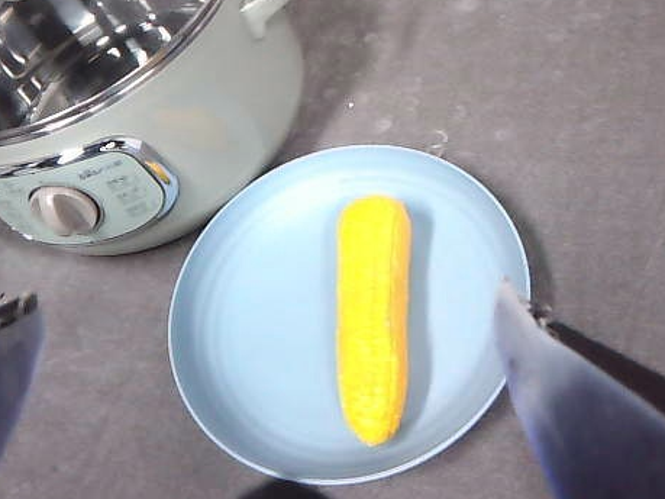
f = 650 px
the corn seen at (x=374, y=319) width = 4 cm
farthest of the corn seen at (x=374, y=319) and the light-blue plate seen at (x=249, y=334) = the light-blue plate
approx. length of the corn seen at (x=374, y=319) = 13 cm
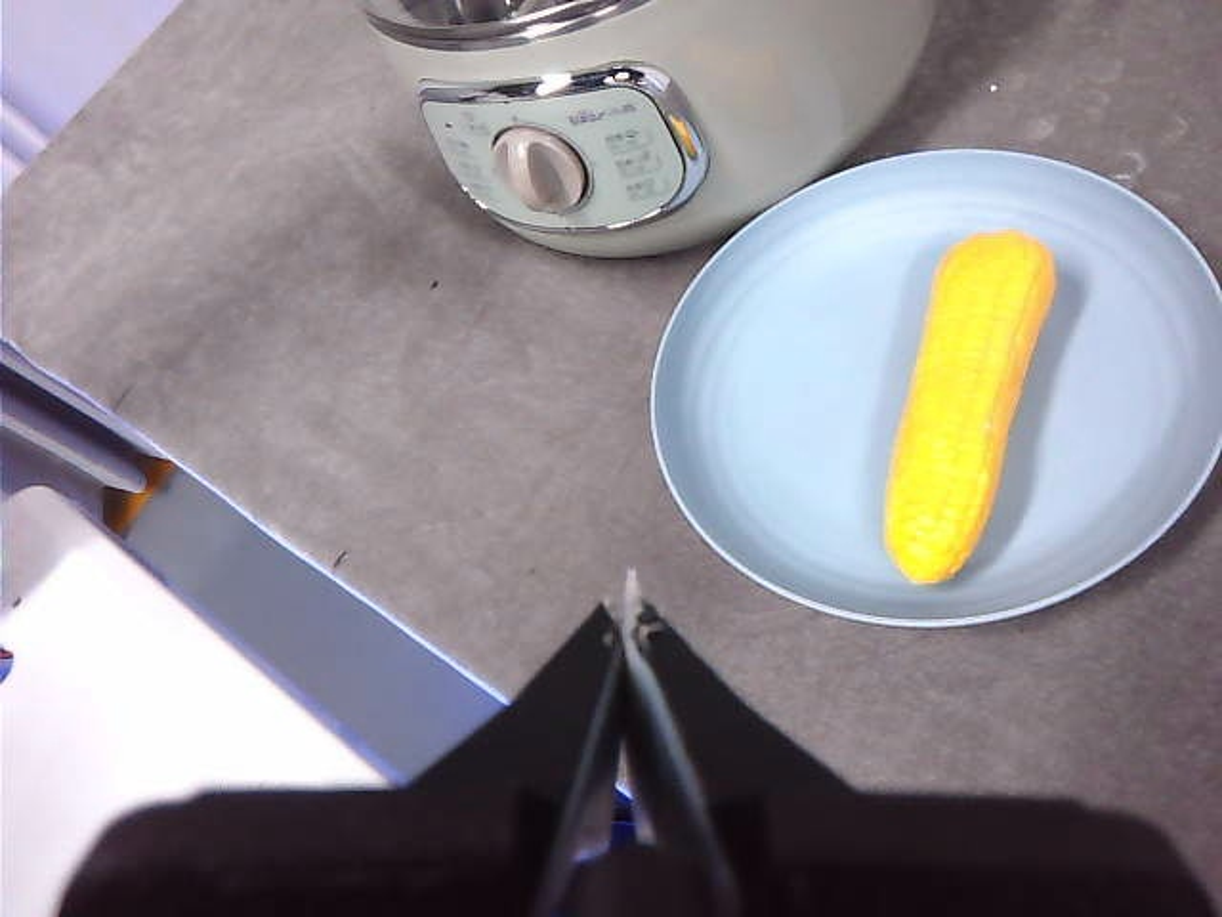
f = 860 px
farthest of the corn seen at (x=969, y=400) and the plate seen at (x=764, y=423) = the plate
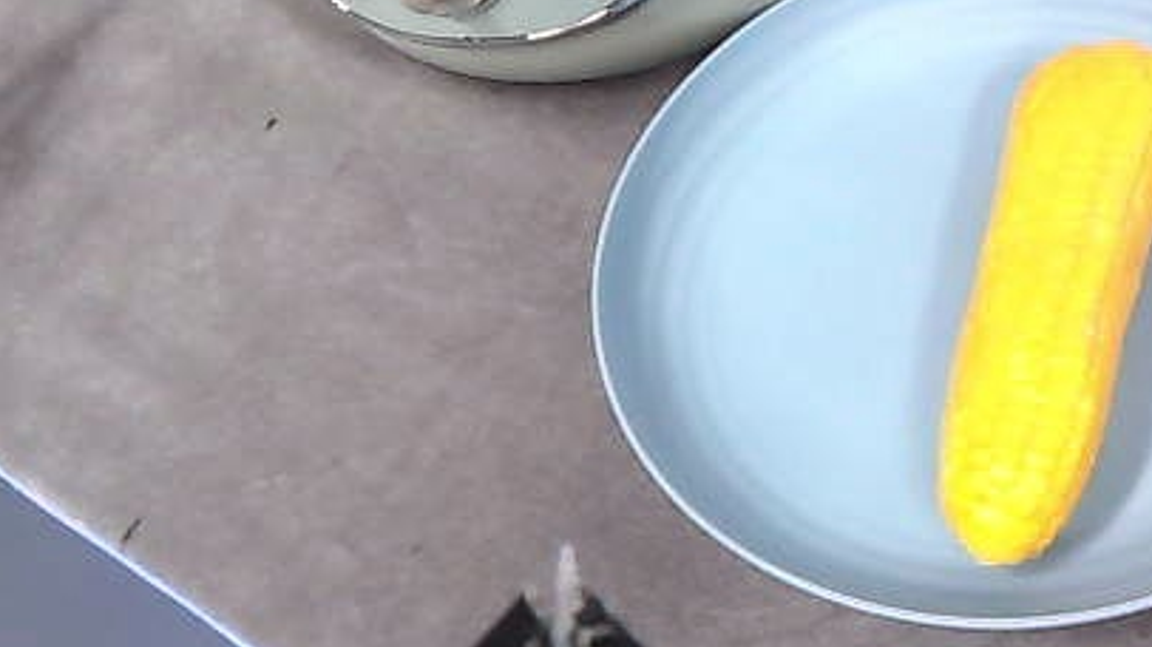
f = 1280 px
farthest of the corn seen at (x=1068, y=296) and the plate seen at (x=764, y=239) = the plate
